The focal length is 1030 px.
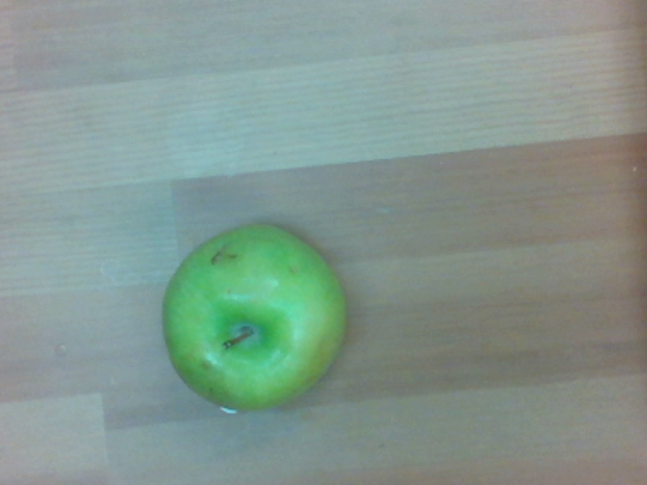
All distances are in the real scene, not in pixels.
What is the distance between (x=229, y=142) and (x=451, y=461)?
152mm

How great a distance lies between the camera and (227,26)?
0.41 m

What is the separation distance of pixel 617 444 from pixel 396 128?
0.487 feet

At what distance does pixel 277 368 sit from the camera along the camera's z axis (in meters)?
0.36

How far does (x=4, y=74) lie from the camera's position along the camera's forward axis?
40.8 cm

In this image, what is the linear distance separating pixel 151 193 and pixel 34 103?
59mm

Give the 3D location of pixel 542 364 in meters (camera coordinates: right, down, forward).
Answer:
(0.085, 0.047, 0.406)

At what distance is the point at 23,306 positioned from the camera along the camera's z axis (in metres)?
0.41

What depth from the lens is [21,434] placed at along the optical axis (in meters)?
0.40

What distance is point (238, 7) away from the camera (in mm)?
410

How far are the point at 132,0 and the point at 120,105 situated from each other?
4.2 cm

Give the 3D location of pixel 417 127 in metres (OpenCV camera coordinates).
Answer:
(0.037, -0.046, 0.410)

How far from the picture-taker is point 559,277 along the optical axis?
0.41 meters

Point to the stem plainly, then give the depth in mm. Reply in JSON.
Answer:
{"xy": [241, 337], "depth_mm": 359}

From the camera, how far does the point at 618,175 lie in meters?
0.41
